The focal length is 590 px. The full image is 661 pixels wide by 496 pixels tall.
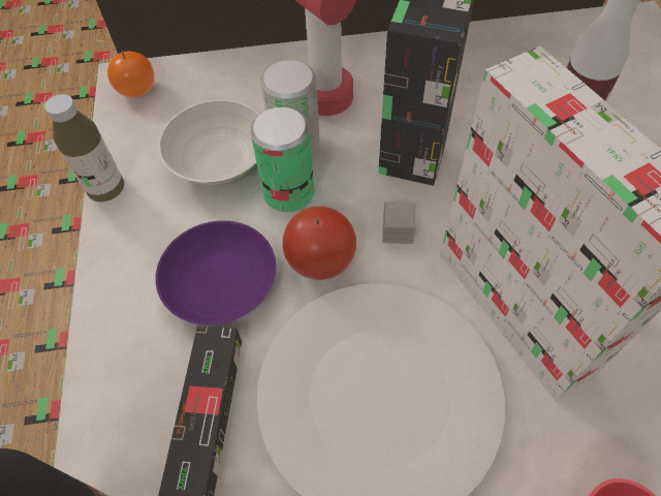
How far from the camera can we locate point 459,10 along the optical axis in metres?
0.59

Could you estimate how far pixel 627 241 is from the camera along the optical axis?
1.328 feet

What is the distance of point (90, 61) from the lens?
2012 mm

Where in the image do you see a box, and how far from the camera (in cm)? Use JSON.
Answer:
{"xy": [557, 220], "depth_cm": 46.5}

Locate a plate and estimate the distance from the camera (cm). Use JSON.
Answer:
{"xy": [380, 397], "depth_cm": 60.4}

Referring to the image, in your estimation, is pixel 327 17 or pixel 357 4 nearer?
pixel 327 17

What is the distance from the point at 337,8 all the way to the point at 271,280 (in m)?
0.33

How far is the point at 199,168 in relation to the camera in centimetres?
77.6

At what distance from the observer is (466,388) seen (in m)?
0.60

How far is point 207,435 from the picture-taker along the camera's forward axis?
557 millimetres

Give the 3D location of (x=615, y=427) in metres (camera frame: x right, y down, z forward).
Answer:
(0.284, 0.179, 0.585)

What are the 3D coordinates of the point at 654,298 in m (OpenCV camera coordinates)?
(0.230, 0.036, 0.416)

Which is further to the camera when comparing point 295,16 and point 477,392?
point 295,16

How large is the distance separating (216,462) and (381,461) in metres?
0.16

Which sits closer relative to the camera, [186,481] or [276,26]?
[186,481]

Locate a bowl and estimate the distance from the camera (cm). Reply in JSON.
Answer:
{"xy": [215, 273], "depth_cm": 68.9}

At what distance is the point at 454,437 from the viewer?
576 mm

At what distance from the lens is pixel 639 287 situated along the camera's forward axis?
414 millimetres

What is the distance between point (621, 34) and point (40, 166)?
5.355 feet

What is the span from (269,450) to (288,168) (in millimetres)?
302
